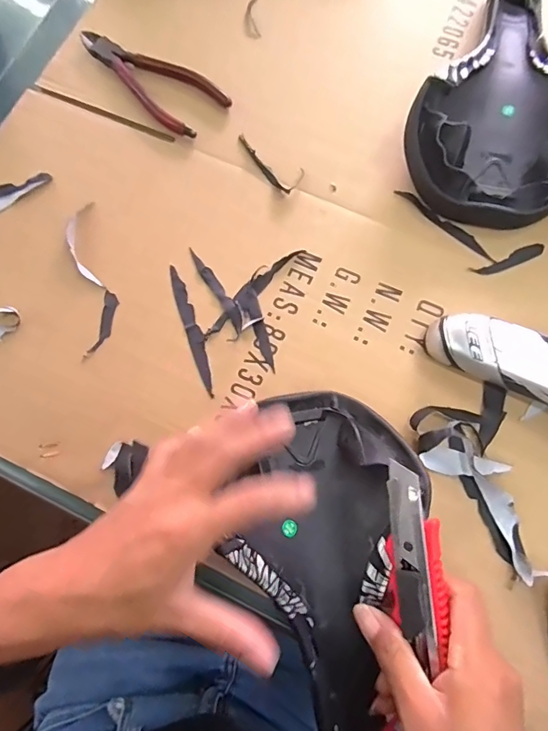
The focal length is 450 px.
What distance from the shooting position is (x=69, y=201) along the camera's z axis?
0.374 m

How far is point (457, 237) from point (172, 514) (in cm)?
30.3

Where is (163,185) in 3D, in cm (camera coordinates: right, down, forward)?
(-9.3, -15.2, 38.1)

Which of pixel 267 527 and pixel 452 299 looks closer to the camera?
pixel 267 527

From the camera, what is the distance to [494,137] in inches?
14.35

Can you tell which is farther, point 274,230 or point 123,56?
point 123,56

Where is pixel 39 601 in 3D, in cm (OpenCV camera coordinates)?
(-11.3, 11.4, 21.2)

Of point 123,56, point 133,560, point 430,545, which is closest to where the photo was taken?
point 133,560

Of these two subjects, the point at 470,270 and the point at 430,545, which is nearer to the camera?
the point at 430,545

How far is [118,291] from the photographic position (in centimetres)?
35.8

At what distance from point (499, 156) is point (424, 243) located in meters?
0.087

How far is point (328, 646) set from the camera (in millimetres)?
279

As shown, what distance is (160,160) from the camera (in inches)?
15.25

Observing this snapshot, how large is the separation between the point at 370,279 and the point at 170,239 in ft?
0.541

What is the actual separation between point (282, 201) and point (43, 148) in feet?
0.703

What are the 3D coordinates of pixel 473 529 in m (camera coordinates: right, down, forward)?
(0.136, 0.112, 0.311)

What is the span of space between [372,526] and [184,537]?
4.75 inches

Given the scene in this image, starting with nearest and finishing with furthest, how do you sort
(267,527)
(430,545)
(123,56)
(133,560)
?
(133,560) < (430,545) < (267,527) < (123,56)

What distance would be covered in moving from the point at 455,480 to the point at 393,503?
0.080m

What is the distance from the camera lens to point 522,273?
1.179 ft

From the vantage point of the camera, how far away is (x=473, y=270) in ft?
1.185

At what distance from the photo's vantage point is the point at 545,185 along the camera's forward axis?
347mm

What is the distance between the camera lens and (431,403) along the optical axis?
331mm
